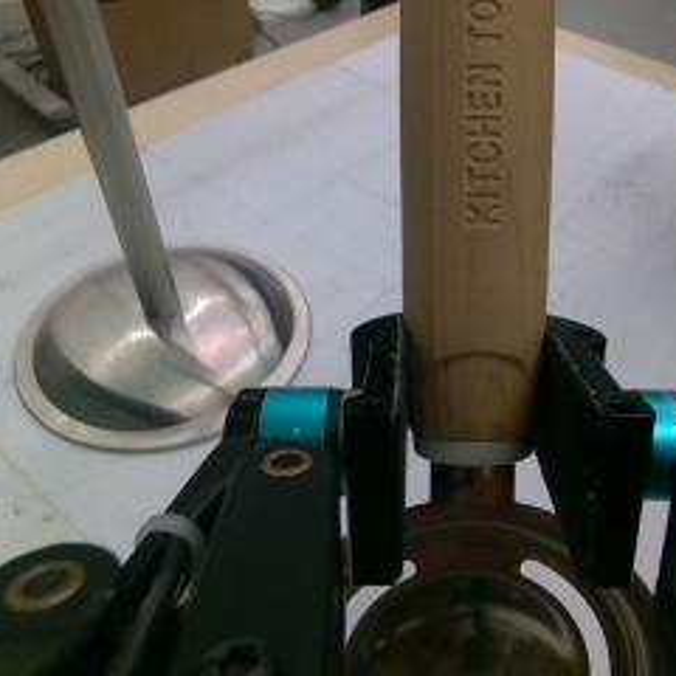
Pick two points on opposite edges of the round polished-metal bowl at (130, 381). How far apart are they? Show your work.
Real size ≈ 14.3 cm
Edge pixels: (19, 383), (307, 317)
Apparent size = √((307 - 19)² + (383 - 317)²) = 295 px
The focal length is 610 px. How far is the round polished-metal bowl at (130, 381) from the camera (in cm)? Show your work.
Depth = focal length · real size / apparent size = 610 · 14.3 / 295 = 29.6 cm
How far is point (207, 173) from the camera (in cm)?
43.0
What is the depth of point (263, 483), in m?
0.067
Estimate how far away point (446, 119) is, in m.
0.084
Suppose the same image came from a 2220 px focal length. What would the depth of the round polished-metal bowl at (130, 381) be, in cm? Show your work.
Depth = focal length · real size / apparent size = 2220 · 14.3 / 295 = 107.6 cm
